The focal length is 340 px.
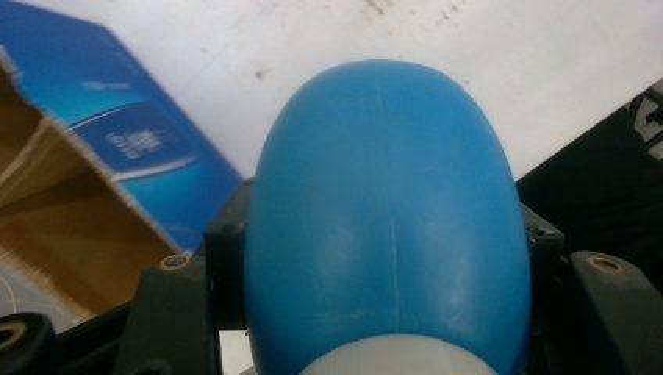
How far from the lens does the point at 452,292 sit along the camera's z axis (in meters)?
0.062

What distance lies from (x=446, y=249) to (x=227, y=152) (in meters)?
0.325

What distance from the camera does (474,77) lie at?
0.333 metres

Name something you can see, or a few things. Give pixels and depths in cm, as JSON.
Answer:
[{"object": "brown inner walls", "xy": [53, 211], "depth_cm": 26.2}]

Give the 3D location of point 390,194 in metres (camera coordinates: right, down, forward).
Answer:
(0.012, 0.001, 0.067)

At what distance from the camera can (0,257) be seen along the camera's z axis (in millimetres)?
215

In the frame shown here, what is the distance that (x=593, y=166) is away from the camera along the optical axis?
44.2 cm

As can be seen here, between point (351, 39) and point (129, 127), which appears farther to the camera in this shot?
point (351, 39)

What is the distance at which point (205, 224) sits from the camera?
257mm

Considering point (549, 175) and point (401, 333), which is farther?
point (549, 175)

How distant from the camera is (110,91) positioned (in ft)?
0.835

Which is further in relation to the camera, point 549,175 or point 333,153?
point 549,175

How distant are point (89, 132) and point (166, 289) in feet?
0.630

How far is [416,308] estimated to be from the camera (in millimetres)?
60

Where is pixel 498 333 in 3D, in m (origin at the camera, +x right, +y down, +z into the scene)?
(0.031, 0.027, 0.063)

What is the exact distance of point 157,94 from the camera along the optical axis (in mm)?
319

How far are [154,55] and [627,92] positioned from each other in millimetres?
470

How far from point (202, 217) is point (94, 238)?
10.1 cm
